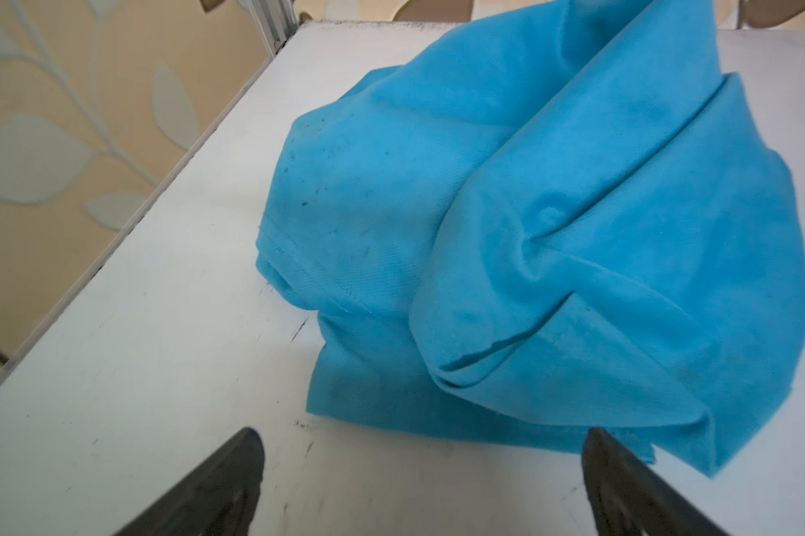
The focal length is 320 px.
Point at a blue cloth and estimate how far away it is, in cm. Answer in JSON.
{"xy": [531, 229], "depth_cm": 14.1}
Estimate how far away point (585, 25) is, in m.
0.183
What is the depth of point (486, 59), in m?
0.195
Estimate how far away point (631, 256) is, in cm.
13.8
